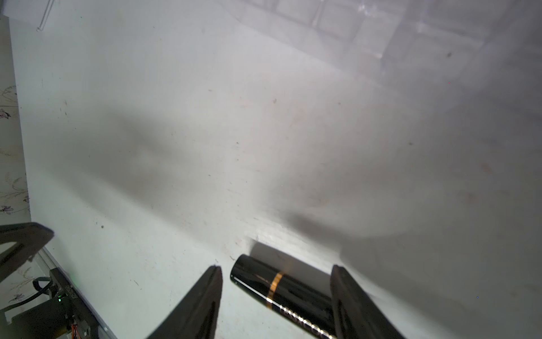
In the gripper frame, the vertical correction needed to align with the black lipstick tube is 18mm down.
The TCP must translate sideways to align with the black lipstick tube, by 4mm right.
The distance from the camera to the black lipstick tube is 107mm.
